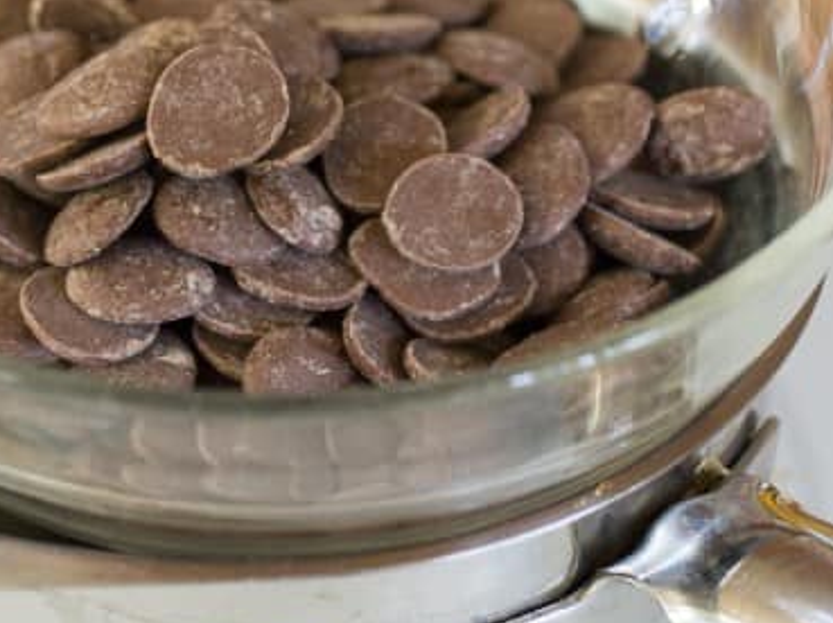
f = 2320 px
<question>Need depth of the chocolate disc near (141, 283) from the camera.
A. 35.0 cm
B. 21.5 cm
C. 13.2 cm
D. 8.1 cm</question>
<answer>A.</answer>
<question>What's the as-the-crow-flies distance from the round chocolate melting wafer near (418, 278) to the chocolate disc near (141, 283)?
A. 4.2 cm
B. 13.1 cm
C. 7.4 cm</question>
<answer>A.</answer>
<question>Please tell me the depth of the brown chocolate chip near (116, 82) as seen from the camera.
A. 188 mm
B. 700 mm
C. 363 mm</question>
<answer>C.</answer>
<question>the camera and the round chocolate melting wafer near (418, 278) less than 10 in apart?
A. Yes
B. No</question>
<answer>B.</answer>
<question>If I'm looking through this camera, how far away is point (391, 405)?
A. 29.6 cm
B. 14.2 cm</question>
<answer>A.</answer>
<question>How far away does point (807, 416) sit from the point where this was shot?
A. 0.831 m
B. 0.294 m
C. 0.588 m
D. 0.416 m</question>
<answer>D.</answer>
